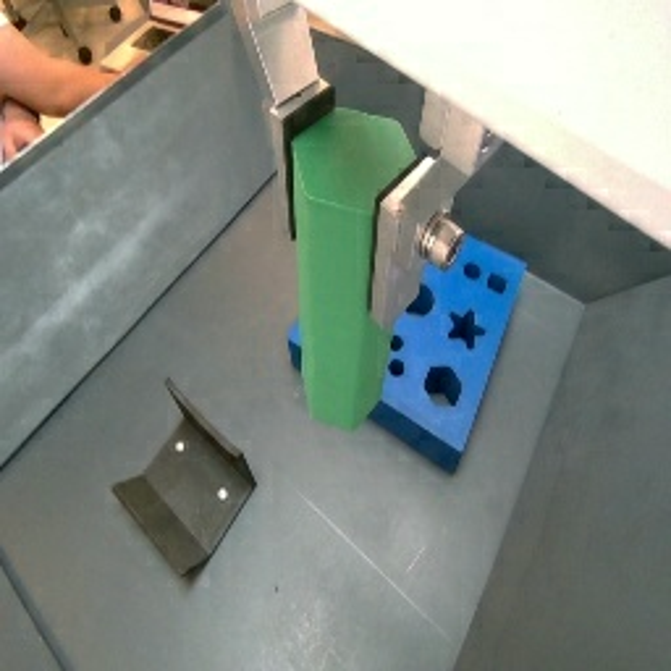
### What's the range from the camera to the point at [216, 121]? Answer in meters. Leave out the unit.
0.676

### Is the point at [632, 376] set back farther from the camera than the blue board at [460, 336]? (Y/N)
N

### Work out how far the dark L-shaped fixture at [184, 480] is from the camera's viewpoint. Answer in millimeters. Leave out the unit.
486

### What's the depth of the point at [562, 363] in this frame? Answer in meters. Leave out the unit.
0.528

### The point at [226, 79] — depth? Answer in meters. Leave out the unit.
0.690

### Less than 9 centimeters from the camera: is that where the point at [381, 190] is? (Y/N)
N

